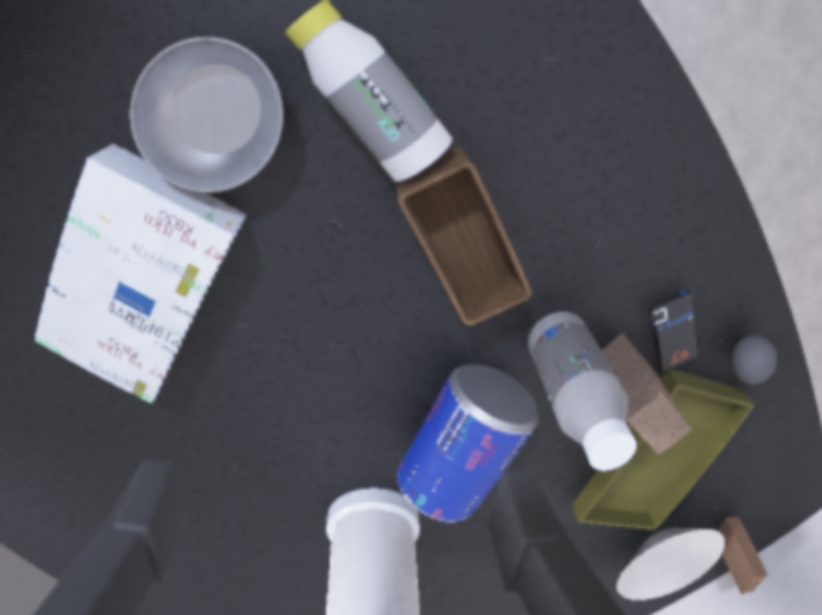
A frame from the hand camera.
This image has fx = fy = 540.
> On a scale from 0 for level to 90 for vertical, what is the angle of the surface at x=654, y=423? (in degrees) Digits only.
0
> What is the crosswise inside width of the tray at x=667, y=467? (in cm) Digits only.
10
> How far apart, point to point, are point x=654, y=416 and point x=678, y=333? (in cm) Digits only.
9
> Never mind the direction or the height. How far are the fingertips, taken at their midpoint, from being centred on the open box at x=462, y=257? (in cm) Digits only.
7
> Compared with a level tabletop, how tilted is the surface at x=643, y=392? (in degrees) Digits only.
89
